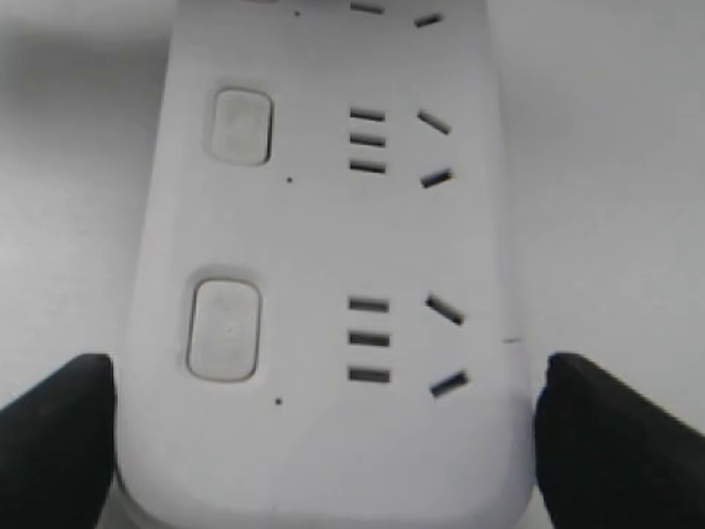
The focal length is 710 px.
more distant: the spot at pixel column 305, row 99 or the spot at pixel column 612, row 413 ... The spot at pixel column 305, row 99
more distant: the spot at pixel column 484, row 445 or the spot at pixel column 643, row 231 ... The spot at pixel column 643, row 231
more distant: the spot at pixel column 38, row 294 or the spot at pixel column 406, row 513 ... The spot at pixel column 38, row 294
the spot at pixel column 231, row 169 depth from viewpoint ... 132 millimetres
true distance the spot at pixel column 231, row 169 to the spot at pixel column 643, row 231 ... 117 millimetres
